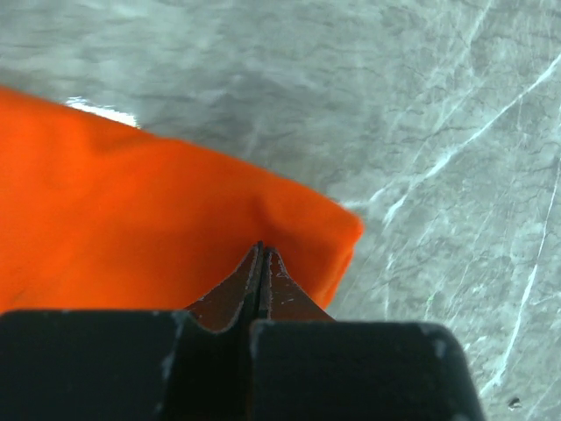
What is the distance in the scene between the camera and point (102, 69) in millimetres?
146

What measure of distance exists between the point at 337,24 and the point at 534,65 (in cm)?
13.6

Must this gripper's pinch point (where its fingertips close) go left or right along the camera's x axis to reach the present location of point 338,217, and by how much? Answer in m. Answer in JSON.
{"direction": "right", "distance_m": 0.034}

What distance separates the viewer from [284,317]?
76mm

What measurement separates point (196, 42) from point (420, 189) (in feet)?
0.486

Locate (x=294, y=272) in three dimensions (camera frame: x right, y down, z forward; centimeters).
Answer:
(0.7, 2.8, 16.1)

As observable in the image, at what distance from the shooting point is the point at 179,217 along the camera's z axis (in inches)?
6.42

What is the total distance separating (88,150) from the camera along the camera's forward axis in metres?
0.142

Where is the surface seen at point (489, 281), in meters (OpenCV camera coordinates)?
(0.151, 0.050, 0.244)

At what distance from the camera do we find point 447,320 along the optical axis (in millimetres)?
241

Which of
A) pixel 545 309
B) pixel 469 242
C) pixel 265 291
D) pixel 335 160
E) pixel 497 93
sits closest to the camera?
pixel 265 291

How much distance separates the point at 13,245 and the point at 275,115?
131 millimetres

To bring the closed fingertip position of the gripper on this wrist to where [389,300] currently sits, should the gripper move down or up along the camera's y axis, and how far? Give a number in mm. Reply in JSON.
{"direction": "down", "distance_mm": 39}

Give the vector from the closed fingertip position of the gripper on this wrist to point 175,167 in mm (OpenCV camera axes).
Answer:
(-42, -38, 8)

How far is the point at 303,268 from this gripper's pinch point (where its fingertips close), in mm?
22

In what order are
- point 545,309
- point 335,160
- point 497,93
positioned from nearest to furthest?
point 335,160, point 497,93, point 545,309

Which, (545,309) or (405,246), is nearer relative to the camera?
(405,246)

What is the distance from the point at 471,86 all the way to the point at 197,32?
0.158 m

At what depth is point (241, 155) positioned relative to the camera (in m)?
0.172

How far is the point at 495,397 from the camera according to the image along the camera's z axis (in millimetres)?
278

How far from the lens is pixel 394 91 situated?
0.617 ft

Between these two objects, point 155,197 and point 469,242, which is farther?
point 469,242

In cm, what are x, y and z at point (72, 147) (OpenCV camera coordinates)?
(-8.5, -2.7, 14.0)

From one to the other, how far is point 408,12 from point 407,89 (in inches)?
1.53

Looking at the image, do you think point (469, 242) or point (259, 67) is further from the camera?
point (469, 242)

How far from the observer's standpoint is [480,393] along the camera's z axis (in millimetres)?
271

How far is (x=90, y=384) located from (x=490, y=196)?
0.252 meters
